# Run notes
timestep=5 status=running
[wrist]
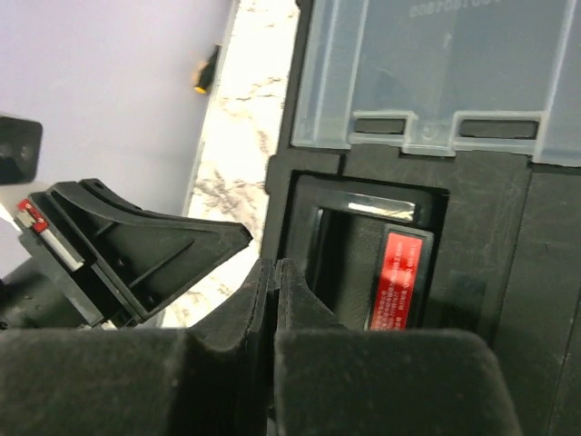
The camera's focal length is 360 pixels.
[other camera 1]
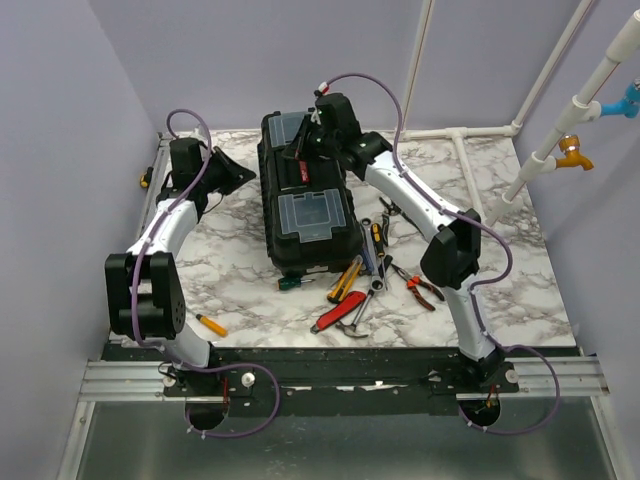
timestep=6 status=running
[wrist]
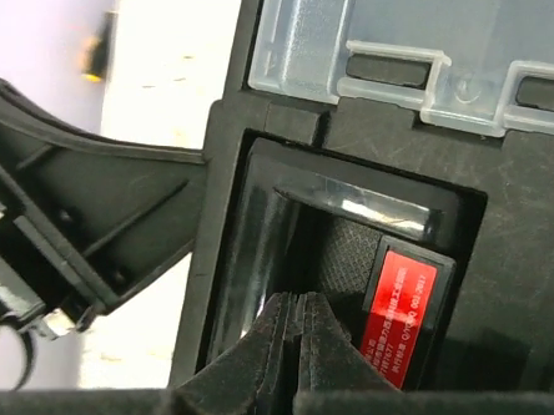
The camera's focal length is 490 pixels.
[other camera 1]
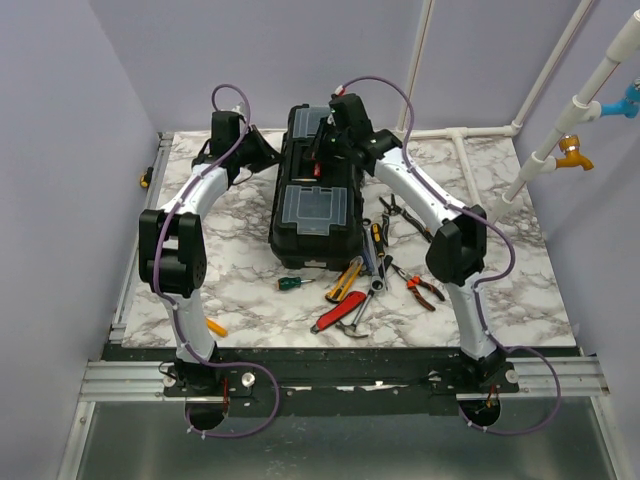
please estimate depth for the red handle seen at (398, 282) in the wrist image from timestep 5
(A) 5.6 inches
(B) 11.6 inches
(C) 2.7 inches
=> A
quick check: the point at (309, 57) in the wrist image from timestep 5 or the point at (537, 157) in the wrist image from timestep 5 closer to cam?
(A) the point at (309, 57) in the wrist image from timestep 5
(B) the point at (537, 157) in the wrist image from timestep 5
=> B
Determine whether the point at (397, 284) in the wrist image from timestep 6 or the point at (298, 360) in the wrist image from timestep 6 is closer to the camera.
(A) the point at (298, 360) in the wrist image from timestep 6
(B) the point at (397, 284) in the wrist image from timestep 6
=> A
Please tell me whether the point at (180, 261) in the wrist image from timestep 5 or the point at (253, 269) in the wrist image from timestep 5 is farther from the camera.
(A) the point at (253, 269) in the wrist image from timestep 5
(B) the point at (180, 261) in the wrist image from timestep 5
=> B
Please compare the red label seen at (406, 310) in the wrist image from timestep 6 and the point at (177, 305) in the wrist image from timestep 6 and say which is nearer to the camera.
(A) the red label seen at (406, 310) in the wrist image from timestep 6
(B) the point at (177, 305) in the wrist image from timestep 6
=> A
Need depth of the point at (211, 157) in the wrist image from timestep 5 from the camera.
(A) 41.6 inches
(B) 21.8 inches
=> B
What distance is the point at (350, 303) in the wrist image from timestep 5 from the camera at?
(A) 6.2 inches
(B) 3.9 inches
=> A
